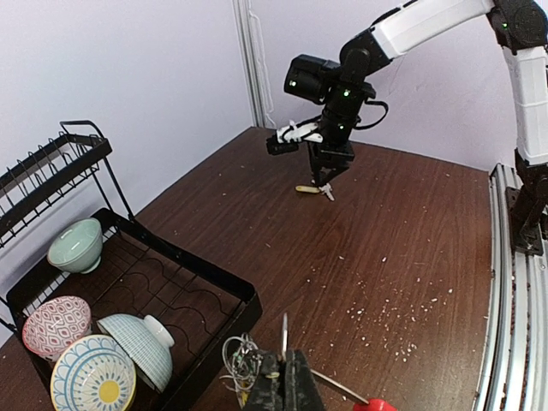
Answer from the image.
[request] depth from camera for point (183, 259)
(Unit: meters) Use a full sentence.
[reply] Point (183, 259) is at a depth of 0.416 m.
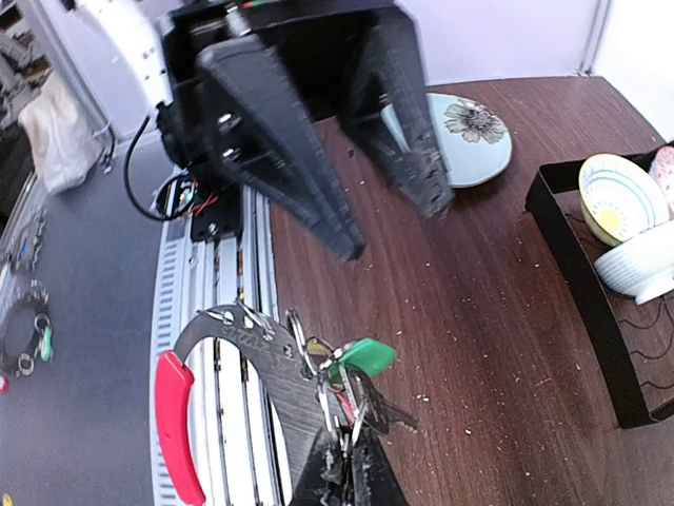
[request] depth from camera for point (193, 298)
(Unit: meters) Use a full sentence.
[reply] Point (193, 298) is at a depth of 0.381 m.
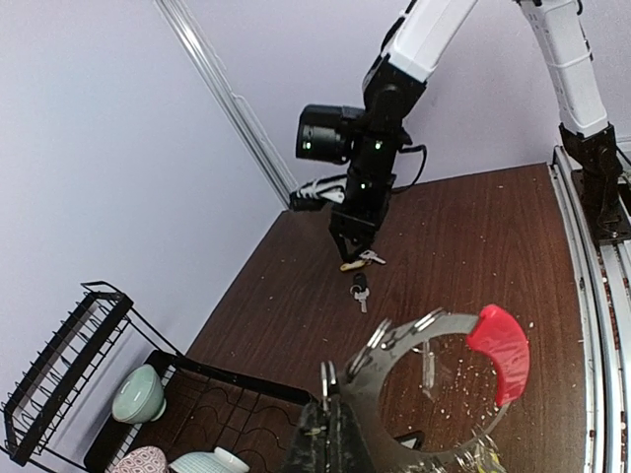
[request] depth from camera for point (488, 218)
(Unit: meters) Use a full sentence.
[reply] Point (488, 218) is at a depth of 0.533 m.
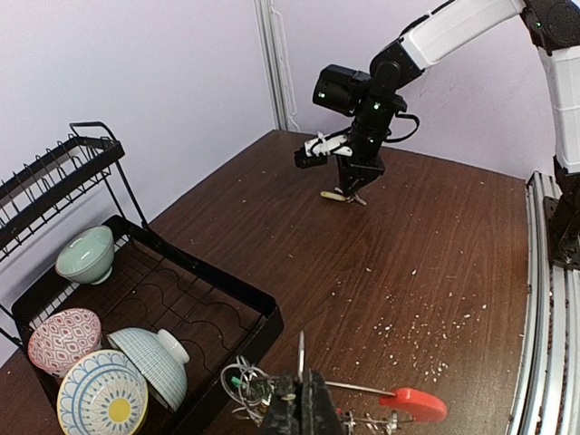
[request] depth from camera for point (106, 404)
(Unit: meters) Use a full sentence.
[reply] Point (106, 404) is at a depth of 0.274 m.
